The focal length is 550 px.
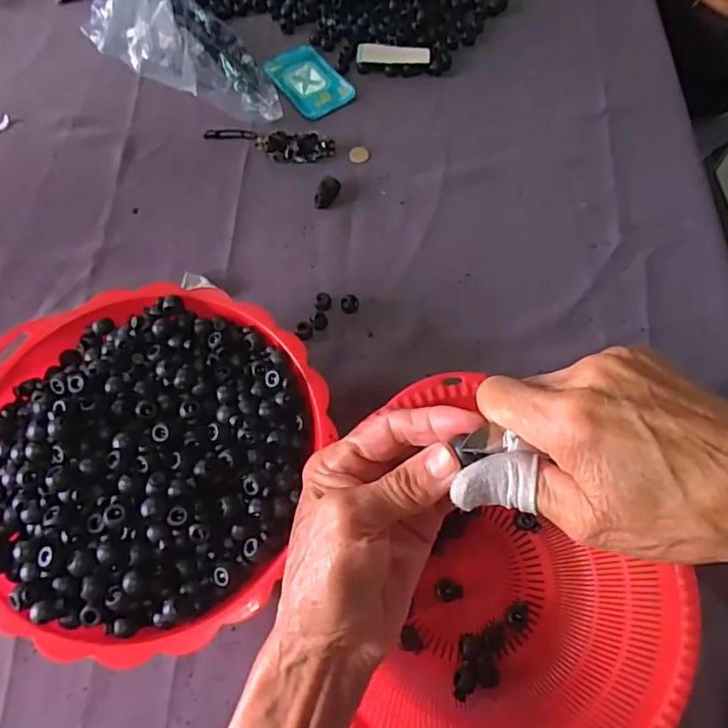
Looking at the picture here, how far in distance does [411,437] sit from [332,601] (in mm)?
74

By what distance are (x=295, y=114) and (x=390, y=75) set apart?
116 millimetres

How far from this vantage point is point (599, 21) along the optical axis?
647 millimetres

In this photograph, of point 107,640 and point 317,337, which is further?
point 317,337

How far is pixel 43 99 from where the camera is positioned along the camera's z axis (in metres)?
0.574

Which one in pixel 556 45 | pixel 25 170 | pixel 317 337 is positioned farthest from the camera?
pixel 556 45

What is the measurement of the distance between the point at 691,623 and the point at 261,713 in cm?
25.1

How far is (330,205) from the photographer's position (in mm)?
531

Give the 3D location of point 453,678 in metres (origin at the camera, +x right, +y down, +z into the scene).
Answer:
(0.060, 0.213, 0.371)

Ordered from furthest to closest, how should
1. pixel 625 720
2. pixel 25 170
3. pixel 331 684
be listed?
pixel 25 170, pixel 625 720, pixel 331 684

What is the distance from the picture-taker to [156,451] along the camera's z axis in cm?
35.8

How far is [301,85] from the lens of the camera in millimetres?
592

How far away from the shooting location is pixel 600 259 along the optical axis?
0.519m

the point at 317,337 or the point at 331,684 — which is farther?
the point at 317,337

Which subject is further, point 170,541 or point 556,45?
point 556,45

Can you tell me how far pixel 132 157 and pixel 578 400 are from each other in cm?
51.6

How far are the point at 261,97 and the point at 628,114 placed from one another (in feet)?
1.269

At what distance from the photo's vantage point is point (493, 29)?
0.635 m

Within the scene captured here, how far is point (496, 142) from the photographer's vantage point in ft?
1.865

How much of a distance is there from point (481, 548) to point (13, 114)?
619mm

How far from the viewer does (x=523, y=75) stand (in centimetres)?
60.9

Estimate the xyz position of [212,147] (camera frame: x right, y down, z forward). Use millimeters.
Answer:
(-153, -217, 551)

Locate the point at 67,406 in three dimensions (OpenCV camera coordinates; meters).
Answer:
(-0.193, 0.027, 0.355)
